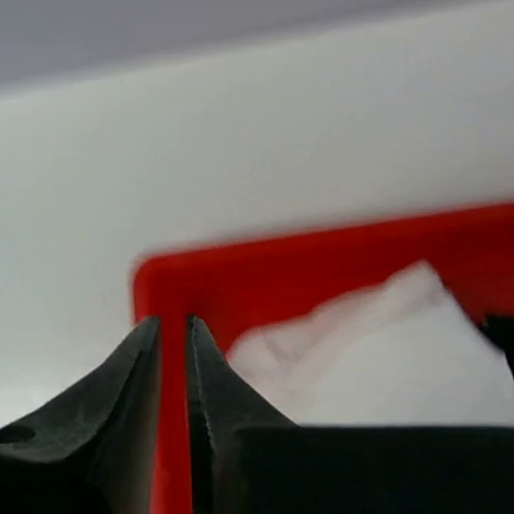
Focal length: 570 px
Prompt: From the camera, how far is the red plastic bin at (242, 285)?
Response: 0.425 m.

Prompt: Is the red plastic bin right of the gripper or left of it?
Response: Right.

